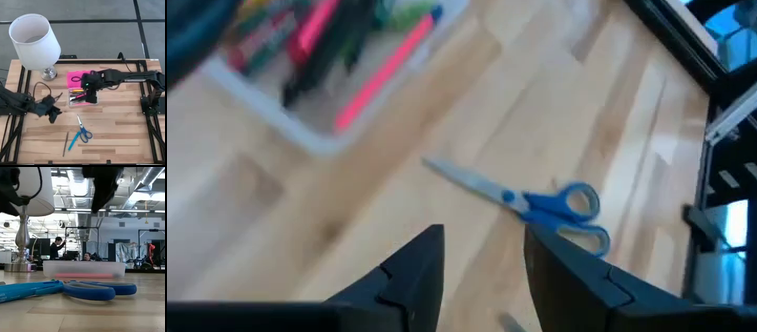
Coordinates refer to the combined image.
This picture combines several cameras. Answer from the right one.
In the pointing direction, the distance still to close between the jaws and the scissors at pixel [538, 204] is 18 centimeters.
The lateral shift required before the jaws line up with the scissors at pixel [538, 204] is 6 centimeters right.
